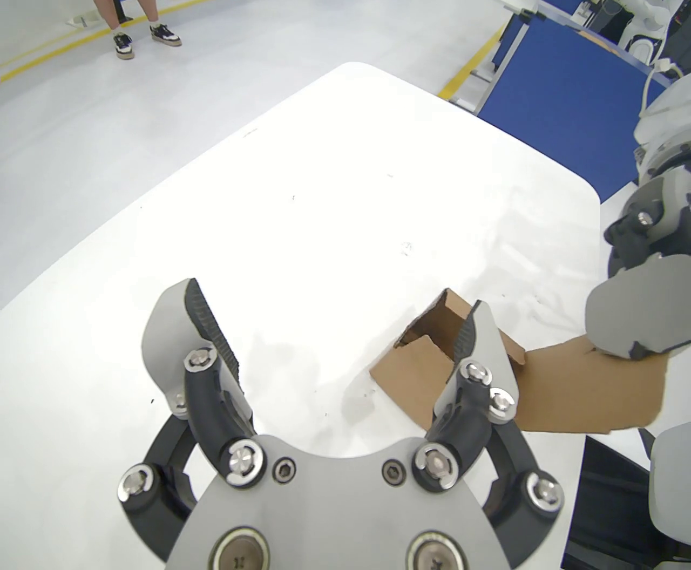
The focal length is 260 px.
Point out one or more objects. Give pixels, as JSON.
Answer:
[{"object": "carton", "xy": [567, 388]}]

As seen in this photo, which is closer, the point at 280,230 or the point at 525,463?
the point at 525,463

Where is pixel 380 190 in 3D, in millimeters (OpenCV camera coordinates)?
(67, -149, 382)

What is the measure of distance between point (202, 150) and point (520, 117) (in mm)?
1422

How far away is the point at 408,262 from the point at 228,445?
12.05 inches

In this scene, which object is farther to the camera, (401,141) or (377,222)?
(401,141)

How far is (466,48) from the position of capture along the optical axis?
100.26 inches

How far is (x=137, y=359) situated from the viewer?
23.4 centimetres

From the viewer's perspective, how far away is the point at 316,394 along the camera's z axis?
24.7cm

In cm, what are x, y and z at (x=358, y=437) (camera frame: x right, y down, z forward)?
(2.1, 13.6, 23.7)

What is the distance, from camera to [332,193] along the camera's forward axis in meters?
0.364

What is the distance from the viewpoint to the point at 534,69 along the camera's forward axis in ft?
2.613

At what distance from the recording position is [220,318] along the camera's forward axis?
0.866 feet

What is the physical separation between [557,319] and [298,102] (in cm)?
53.3

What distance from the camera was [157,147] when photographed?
1252 mm

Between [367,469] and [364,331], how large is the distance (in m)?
0.226

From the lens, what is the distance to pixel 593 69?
0.706 m

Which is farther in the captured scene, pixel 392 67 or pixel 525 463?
pixel 392 67
